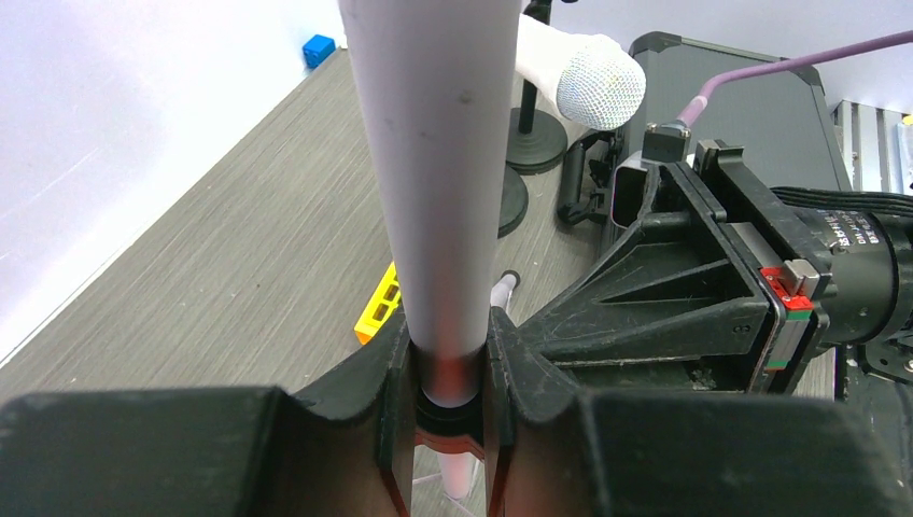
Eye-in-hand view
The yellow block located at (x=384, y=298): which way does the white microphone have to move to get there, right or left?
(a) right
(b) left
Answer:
(b) left
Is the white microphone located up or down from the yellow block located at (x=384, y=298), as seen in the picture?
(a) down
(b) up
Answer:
(b) up
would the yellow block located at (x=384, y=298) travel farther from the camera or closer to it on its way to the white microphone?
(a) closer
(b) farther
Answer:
(a) closer
